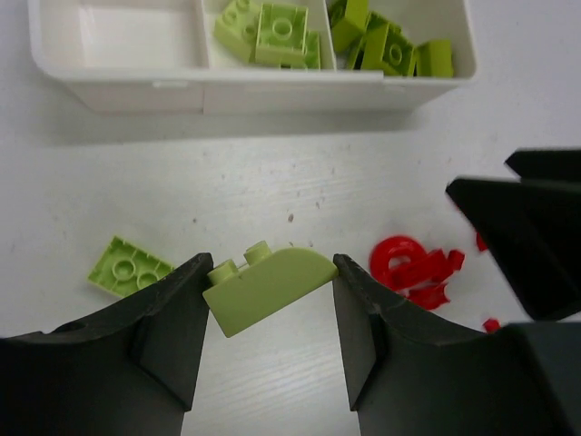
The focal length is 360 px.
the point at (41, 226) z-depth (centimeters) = 22.2
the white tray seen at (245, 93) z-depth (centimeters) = 22.7
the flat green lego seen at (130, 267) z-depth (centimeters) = 21.6
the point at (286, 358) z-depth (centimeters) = 25.7
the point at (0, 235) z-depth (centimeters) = 21.5
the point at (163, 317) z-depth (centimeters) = 8.9
